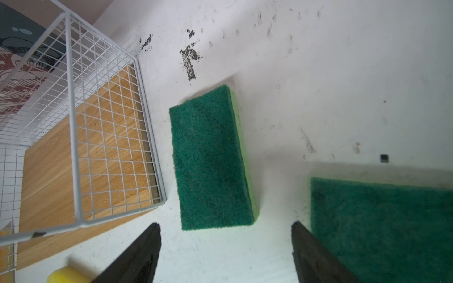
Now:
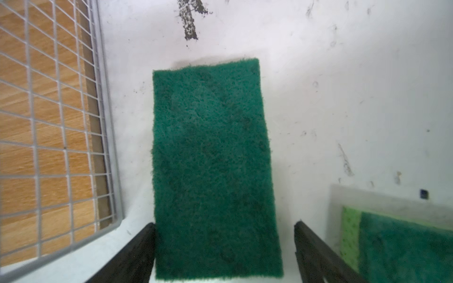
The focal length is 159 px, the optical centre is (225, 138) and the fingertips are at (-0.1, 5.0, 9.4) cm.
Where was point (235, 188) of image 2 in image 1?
[218, 171]
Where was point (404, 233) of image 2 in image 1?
[340, 188]
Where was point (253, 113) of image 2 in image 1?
[225, 120]
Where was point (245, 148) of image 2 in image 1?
[222, 145]
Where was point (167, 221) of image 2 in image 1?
[184, 195]
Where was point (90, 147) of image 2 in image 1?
[144, 158]
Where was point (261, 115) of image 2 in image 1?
[230, 121]
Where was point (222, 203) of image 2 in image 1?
[212, 181]
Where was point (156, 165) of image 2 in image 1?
[175, 163]
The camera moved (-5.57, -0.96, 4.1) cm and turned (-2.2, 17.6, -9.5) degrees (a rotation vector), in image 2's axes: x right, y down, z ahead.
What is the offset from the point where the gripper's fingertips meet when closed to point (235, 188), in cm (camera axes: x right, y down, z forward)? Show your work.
In image 1: (218, 171)
Lens distortion: small
Corrected for the turn = (218, 171) rotated by (2.2, -17.6, 9.5) degrees = (162, 161)
Shift in x = 162 - 235 = -73 px
Pixels from centre = 162 - 225 = -63 px
Depth = (focal length × move right - pixels from centre × move ahead) / shift = (159 × (-5.57) - (-63) × 4.1) / (-73) = (-885.63 - (-258.3)) / (-73) = -627.33 / (-73) = 8.6 cm
Right of the camera ≈ 0.5 cm
Down from the camera ≈ 2.5 cm
From the fingertips = (right, down, depth) - fingertips = (0.5, 2.5, 8.6) - (-0.1, 5.0, 9.4) = (0.6, -2.5, -0.8) cm
Would the fingertips close on that exact spot? no
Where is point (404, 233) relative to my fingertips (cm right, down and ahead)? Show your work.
In image 1: (340, 188)
Lens distortion: small
Corrected for the turn = (340, 188) rotated by (2.2, -17.6, 9.5) degrees = (269, 187)
Shift in x = 269 - 404 = -135 px
Pixels from centre = 269 - 225 = 44 px
Depth = (focal length × move right - pixels from centre × move ahead) / shift = (159 × (-5.57) - 44 × 4.1) / (-135) = (-885.63 - 180.4) / (-135) = -1066.03 / (-135) = 7.9 cm
Right of the camera ≈ 9.0 cm
Down from the camera ≈ 4.4 cm
From the fingertips = (right, down, depth) - fingertips = (9.0, 4.4, 7.9) - (-0.1, 5.0, 9.4) = (9.1, -0.6, -1.5) cm
Would the fingertips close on that exact spot? no
